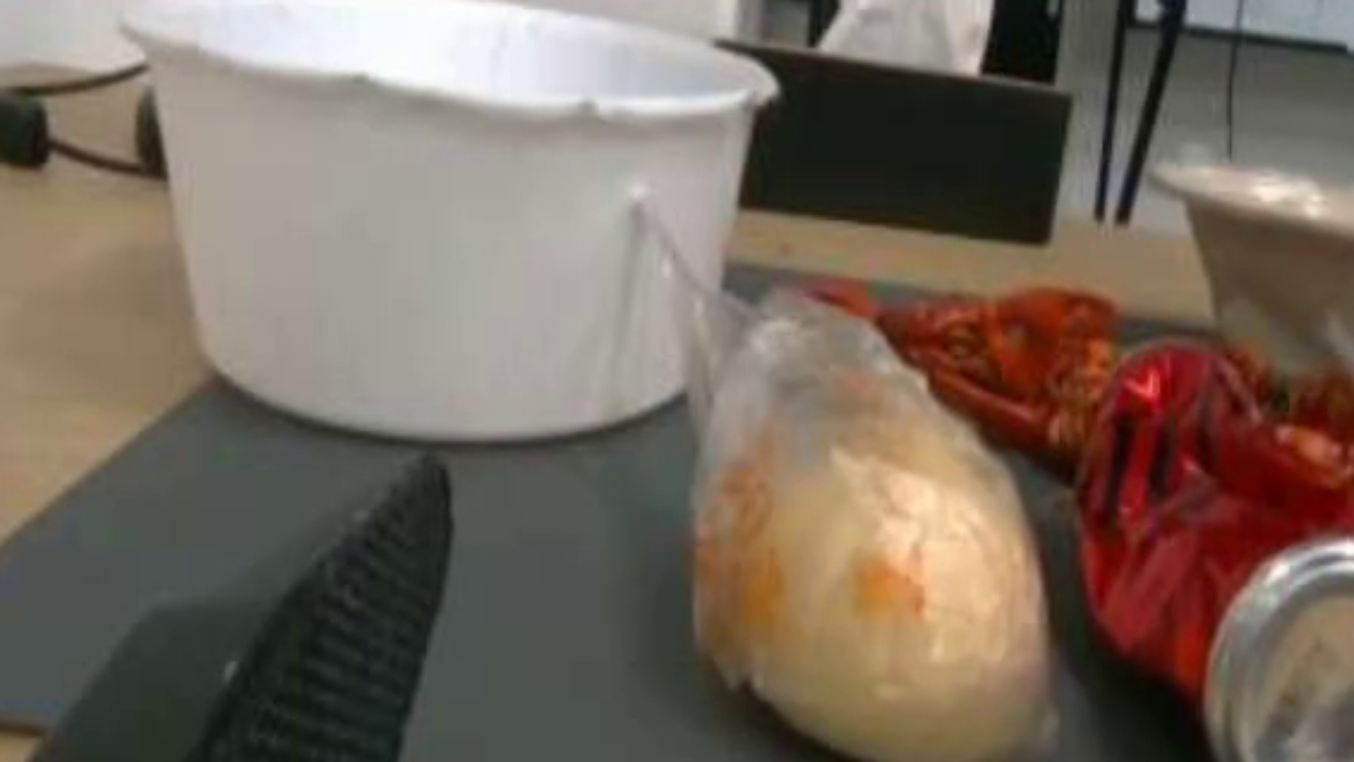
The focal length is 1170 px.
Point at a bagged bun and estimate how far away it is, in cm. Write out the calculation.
Location: (866, 554)
Edge pixels: (696, 536), (1031, 536)
Span in the image = 1031 - 696 = 335 px
Physical span ≈ 7.4 cm
Distance = focal length × physical span / span in the image = 1170 × 7.4 / 335 = 25.8 cm
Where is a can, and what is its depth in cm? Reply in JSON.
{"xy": [1328, 662], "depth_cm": 24.2}
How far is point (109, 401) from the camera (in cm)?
36.8
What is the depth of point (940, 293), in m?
0.607
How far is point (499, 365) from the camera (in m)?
0.363
